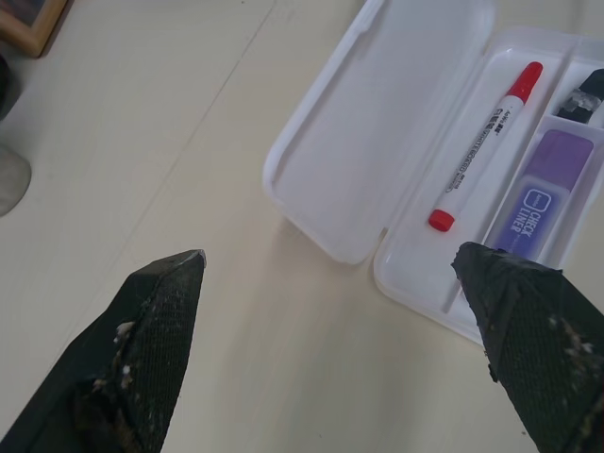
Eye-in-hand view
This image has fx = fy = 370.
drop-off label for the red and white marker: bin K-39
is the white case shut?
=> no, its lid is open.
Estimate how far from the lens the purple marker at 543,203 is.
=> 20.4 centimetres
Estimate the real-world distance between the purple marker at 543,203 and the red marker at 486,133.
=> 5.5 centimetres
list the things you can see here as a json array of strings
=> ["open white plastic case", "red and white marker", "purple highlighter-like item", "small black item", "dark gripper fingers", "pale tabletop", "wooden-edged object", "rounded grey object"]
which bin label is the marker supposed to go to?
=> bin K-39
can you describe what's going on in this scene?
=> an open white plastic case sits on a pale tabletop with a red and white marker, a purple item and a small black item inside. two dark gripper fingers reach in from the bottom of the view. part of a wooden-edged object and a rounded grey object show at the left edge.
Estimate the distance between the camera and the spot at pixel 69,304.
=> 28.5 centimetres
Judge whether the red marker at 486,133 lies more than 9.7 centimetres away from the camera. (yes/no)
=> yes
